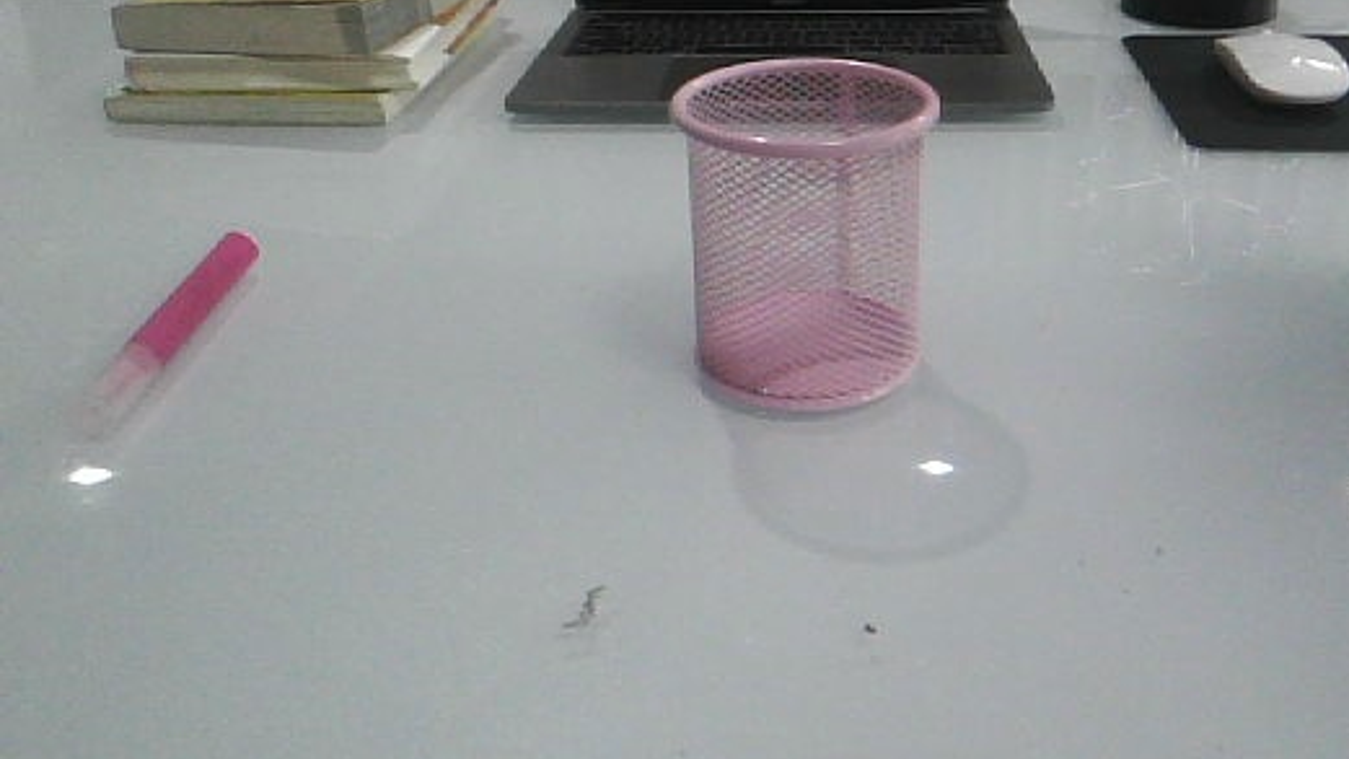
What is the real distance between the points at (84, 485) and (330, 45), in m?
0.337
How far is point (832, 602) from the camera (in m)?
0.350
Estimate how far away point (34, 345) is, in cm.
48.3
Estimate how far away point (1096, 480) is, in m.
0.400
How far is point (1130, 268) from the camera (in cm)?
53.4
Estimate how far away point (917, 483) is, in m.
0.400
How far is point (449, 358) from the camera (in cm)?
47.2
